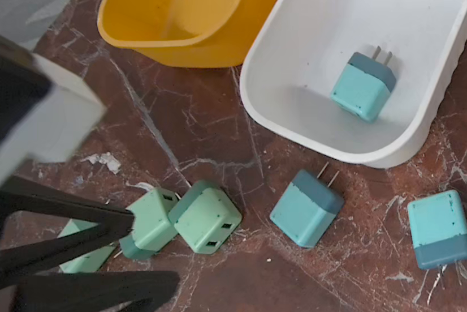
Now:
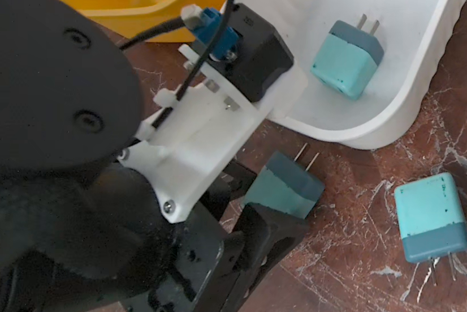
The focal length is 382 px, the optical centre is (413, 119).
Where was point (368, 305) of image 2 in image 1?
[383, 307]
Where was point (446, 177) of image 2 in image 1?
[453, 194]
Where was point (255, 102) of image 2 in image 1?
moved
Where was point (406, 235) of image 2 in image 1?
[418, 245]
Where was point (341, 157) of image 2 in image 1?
[358, 174]
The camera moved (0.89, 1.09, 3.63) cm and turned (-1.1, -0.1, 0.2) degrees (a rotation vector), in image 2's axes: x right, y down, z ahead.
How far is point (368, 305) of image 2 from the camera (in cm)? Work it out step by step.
Same point in image 1: (383, 307)
Lens distortion: small, but non-square pixels can throw off triangulation
Depth ≈ 25.8 cm
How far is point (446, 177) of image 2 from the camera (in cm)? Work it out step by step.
Same point in image 1: (453, 194)
Lens distortion: small, but non-square pixels can throw off triangulation
Depth ≈ 24.9 cm
